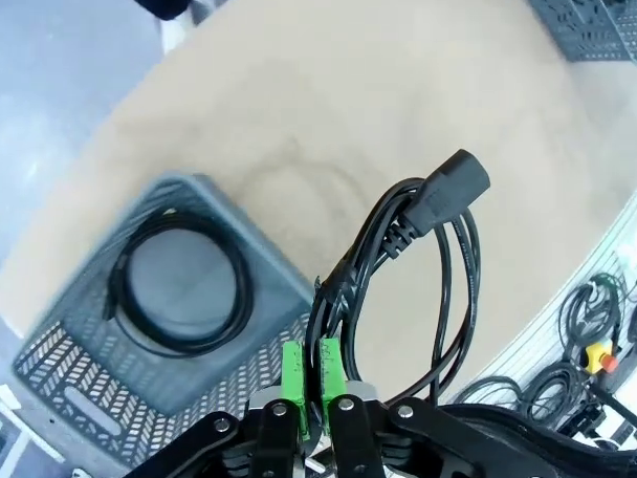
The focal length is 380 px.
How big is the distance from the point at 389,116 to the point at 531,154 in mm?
214

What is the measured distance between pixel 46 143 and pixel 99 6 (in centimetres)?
49.7

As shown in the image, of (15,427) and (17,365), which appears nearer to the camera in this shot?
(17,365)

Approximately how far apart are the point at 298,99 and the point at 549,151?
0.351 metres

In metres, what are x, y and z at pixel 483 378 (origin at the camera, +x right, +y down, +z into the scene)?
(0.358, 0.298, 0.724)

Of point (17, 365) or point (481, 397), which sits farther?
point (481, 397)

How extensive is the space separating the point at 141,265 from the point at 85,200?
0.101m

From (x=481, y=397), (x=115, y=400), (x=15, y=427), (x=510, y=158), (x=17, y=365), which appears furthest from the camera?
(x=15, y=427)

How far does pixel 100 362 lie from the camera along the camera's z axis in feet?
1.373

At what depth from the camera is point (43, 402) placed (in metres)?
0.298

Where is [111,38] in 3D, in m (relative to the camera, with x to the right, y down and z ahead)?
(-0.674, -0.667, 0.990)

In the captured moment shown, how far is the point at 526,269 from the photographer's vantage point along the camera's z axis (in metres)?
0.495

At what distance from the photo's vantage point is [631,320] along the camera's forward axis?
791 millimetres

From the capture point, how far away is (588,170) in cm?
47.4

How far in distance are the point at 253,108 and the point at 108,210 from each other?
0.643 ft

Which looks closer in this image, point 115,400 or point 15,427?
point 115,400

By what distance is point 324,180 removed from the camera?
413 mm

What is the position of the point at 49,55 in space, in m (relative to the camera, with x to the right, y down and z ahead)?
(-0.915, -0.645, 0.952)

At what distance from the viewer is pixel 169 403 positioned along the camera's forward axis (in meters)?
0.448

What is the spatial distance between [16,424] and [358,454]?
2.123 meters

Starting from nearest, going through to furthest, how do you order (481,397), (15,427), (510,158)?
(510,158) < (481,397) < (15,427)

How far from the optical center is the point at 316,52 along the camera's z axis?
1.229 ft

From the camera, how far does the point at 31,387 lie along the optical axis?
0.971 feet
